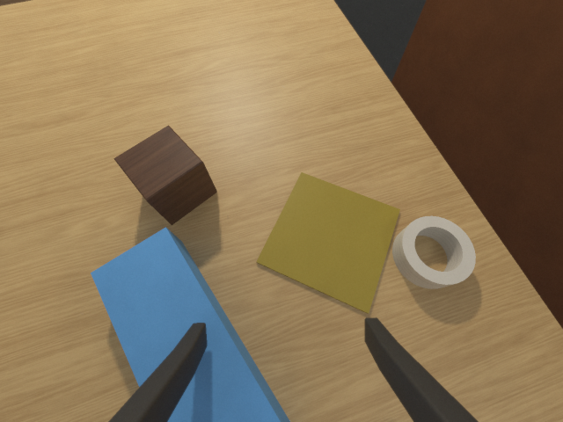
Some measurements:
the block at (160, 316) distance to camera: 156 mm
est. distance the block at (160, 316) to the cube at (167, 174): 90 mm
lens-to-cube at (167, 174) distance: 180 mm
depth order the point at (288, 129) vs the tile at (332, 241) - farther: the point at (288, 129)
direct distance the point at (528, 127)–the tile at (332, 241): 435 mm
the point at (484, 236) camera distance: 207 mm
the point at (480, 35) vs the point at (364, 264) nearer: the point at (364, 264)
